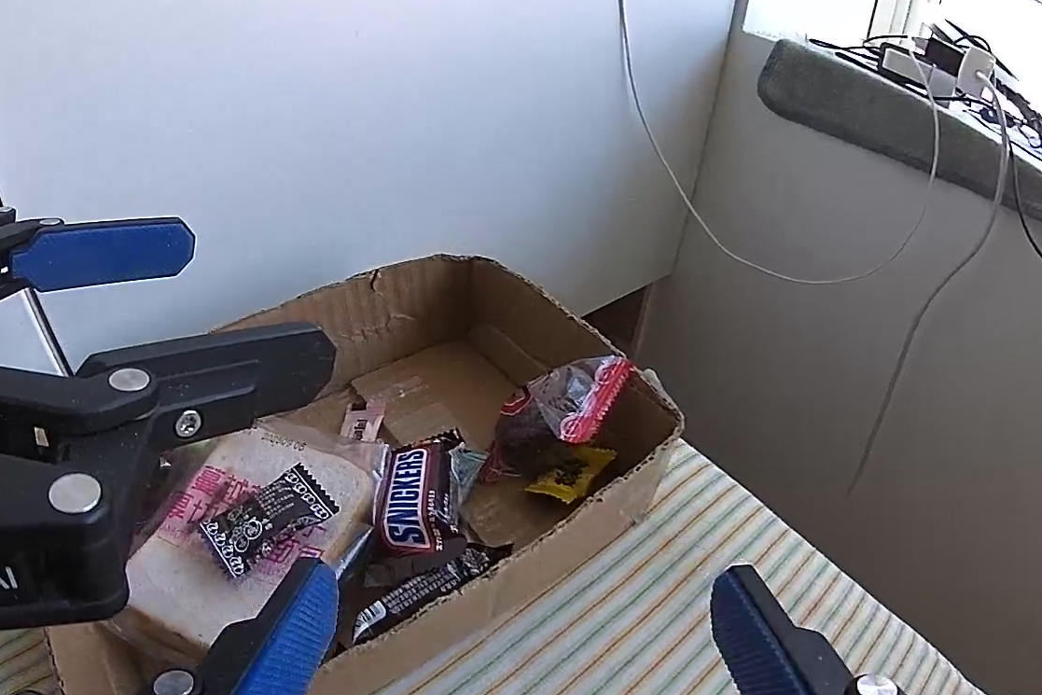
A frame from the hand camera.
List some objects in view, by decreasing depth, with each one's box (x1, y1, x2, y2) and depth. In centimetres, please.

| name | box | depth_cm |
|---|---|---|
| yellow snack packet | [525, 445, 617, 505] | 26.0 |
| red plastic snack bag | [480, 355, 633, 481] | 23.5 |
| black candy wrapper | [374, 432, 466, 581] | 20.5 |
| black candy wrapper | [198, 463, 339, 578] | 20.2 |
| black candy wrapper | [352, 543, 512, 645] | 18.9 |
| packaged white bread | [112, 428, 384, 662] | 17.7 |

